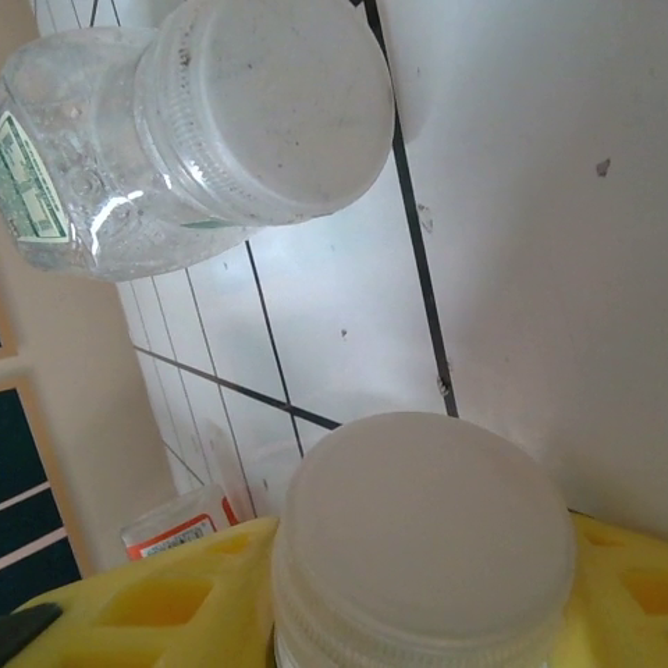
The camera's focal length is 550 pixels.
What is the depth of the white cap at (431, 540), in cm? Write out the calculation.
Real span ≈ 4.0 cm
Opposite edges: (277, 540), (574, 540)
Span in the image = 574 − 277 = 297 px
Depth = focal length × real span / span in the image = 550 × 4.0 / 297 = 7.4 cm
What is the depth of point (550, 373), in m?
0.09
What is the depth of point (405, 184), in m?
0.11
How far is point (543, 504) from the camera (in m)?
0.08
